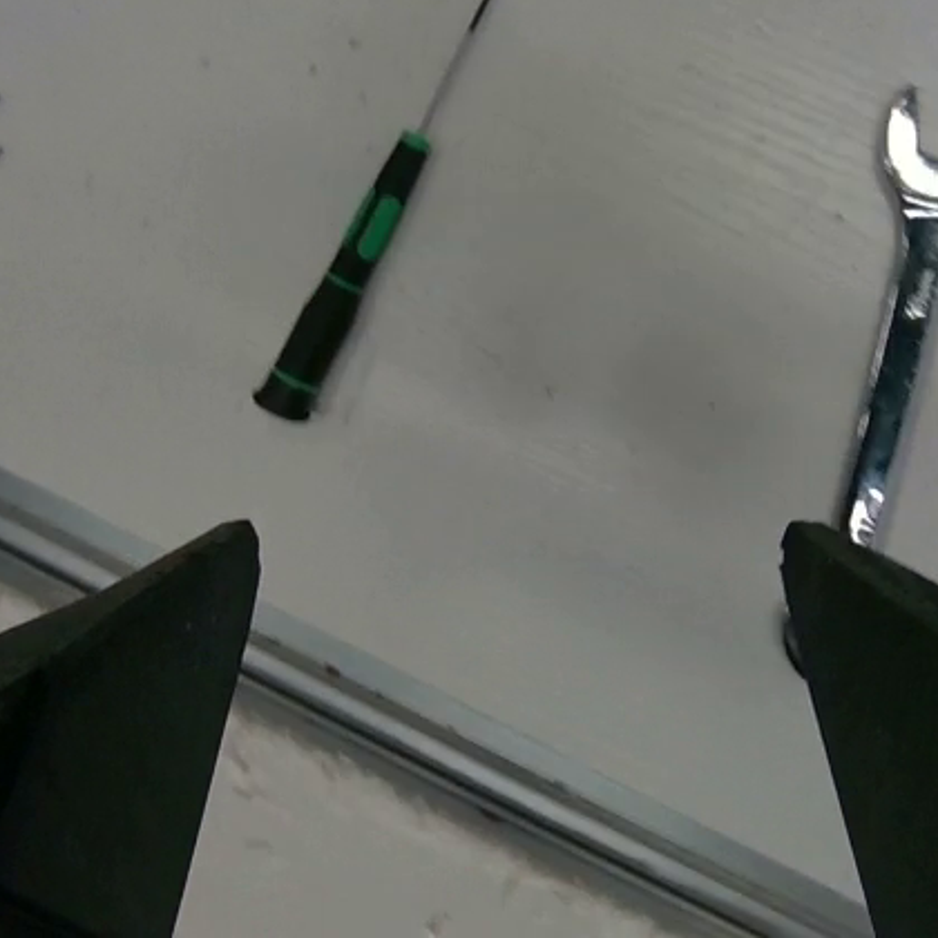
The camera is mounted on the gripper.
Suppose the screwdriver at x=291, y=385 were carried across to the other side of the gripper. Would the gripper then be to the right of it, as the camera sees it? No
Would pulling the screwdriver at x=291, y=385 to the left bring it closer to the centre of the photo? No
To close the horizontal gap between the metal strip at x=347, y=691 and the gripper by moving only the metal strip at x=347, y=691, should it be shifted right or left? Right
